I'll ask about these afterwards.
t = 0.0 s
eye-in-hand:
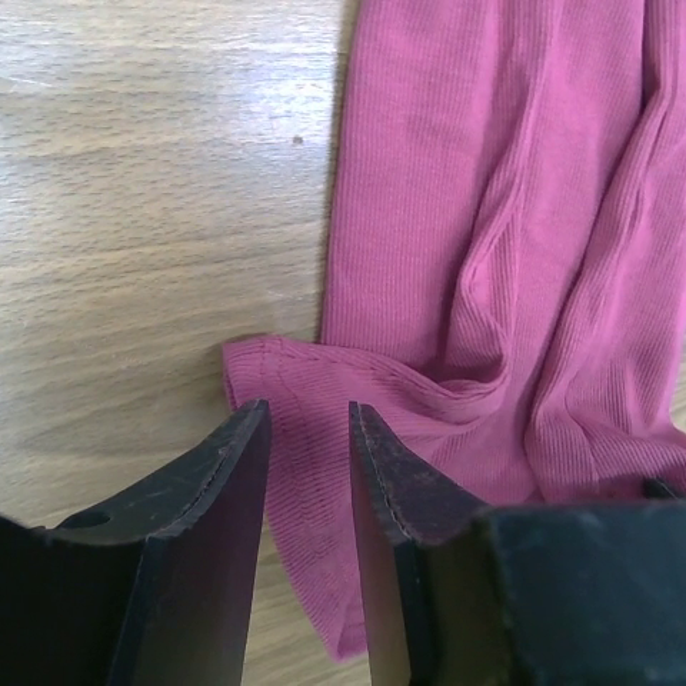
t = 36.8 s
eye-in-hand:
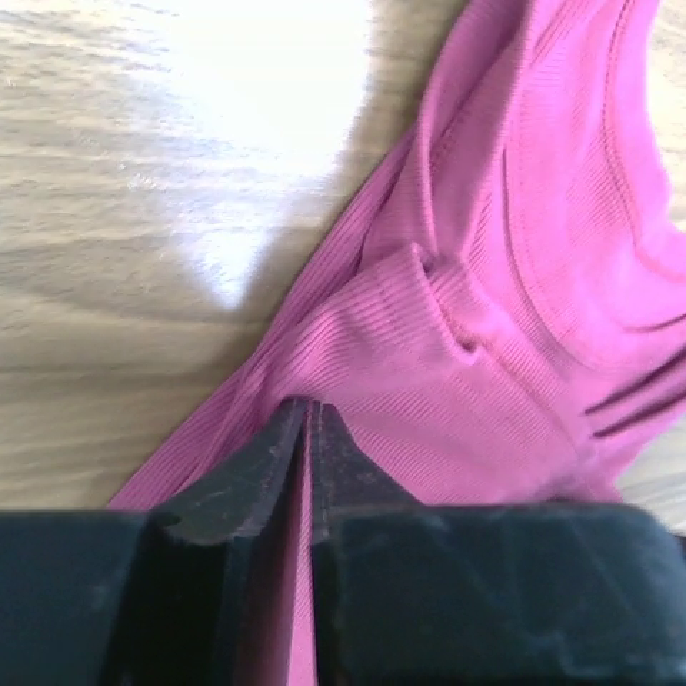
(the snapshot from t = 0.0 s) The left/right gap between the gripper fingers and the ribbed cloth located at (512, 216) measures 68 mm to the right.
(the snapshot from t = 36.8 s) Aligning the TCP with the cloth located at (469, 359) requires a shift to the right.
